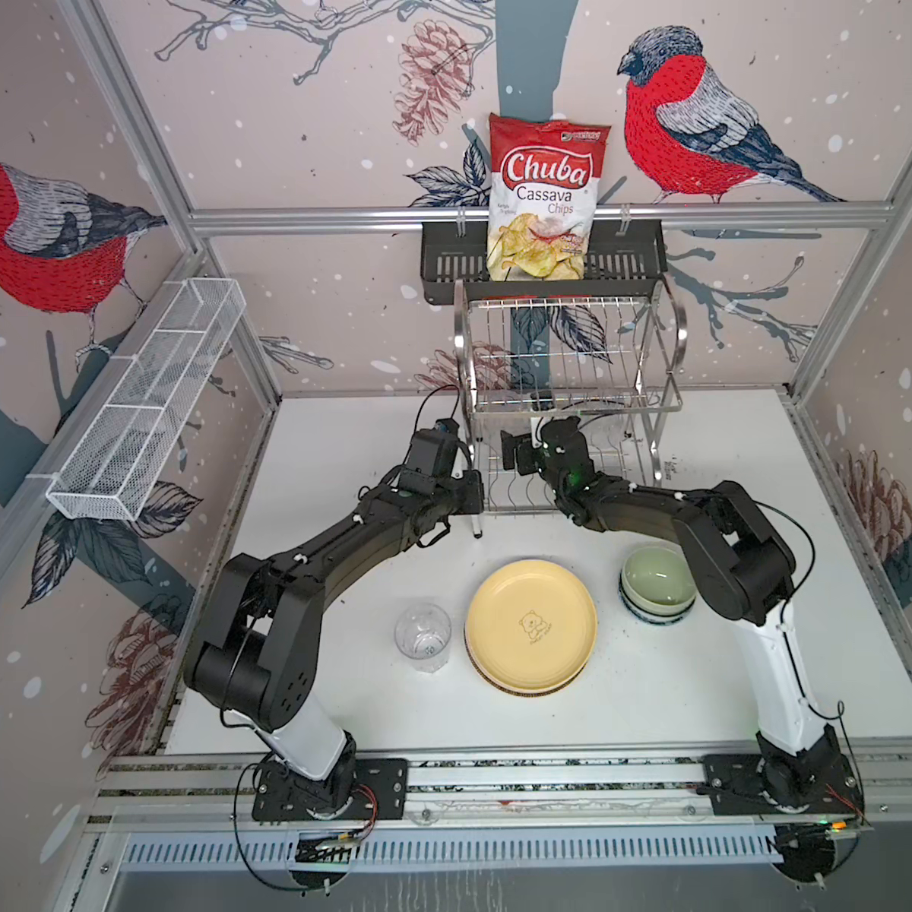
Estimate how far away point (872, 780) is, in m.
0.763
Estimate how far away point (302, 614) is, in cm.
45.7
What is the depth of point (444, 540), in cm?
76.3
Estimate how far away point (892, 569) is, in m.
0.984
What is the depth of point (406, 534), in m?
0.648
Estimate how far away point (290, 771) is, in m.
0.638
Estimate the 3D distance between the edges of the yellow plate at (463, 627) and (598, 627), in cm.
20.8
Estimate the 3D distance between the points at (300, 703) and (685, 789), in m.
0.562
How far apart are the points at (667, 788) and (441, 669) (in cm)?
35.6
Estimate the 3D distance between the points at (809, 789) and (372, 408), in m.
1.000
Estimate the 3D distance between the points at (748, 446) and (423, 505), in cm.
76.4
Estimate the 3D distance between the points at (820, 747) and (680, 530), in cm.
32.2
